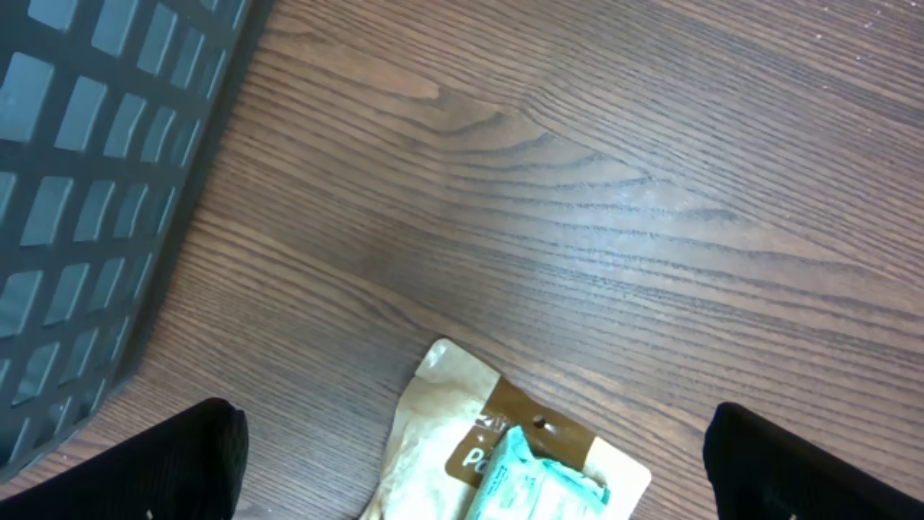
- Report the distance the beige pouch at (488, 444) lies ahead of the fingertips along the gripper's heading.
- Around 0.118 m to go.
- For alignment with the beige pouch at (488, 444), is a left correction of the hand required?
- no
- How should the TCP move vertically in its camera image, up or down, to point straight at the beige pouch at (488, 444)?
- Needs to go down.
